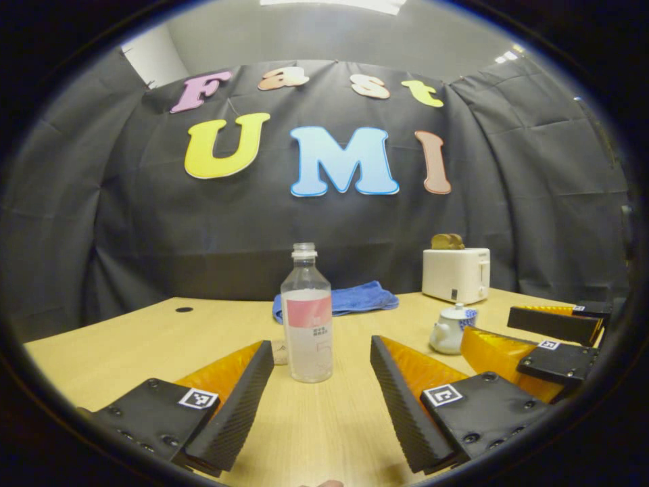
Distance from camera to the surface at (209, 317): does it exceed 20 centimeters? yes
